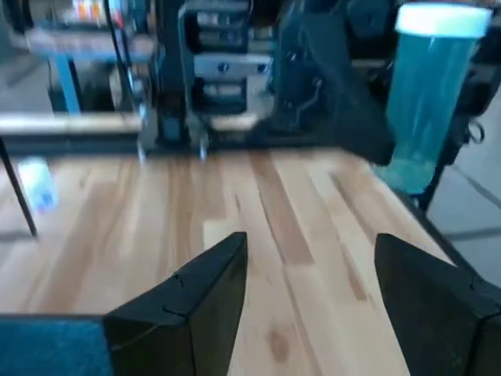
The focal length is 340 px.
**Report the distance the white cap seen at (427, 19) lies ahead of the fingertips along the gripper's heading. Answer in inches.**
0.8 in

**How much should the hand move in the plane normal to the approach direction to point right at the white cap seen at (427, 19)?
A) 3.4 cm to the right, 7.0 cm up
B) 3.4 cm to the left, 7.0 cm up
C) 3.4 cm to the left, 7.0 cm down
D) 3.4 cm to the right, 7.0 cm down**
A

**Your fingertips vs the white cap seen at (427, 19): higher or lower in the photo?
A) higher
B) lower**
B

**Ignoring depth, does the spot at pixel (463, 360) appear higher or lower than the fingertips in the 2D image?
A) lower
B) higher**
A

